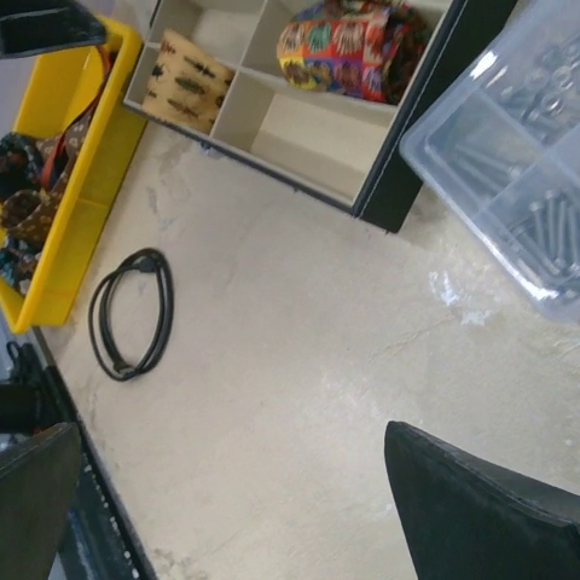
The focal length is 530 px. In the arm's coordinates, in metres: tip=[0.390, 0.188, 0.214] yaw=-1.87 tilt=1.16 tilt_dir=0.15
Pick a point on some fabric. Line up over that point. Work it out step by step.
Fabric: at (353, 41)
Where the gripper would land: (490, 423)
Gap right in the image: about -0.023 m
Gap up in the image: about 0.214 m
Image right, in the arm's axes = (cos(yaw), sin(yaw)) = (cos(-1.87), sin(-1.87)) = (-0.295, -0.956)
Image up, in the arm's axes = (-sin(yaw), cos(yaw)) = (0.956, -0.295)
Move = gap right * image right + gap up * image up = -0.023 * (-0.295, -0.956) + 0.214 * (0.956, -0.295) = (0.211, -0.041) m
Goal = tip + move = (0.390, 0.188) + (0.211, -0.041) = (0.601, 0.147) m
Length of the move = sqrt(0.211^2 + (-0.041)^2) = 0.215 m
Lined up already (within 0.02 m)? 0.215 >= 0.02, so no
